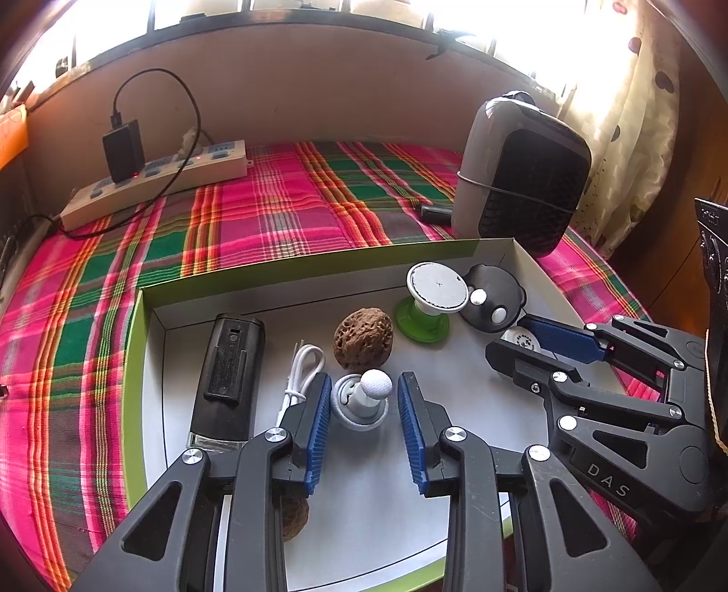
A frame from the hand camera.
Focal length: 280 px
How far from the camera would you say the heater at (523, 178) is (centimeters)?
Around 16.4 cm.

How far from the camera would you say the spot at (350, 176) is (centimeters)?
Around 28.8 cm.

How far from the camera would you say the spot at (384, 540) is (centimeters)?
Around 8.6 cm.

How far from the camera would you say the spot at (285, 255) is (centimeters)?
Around 18.6 cm.

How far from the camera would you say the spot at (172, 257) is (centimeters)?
Around 16.9 cm.

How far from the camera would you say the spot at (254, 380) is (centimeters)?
Around 10.9 cm.

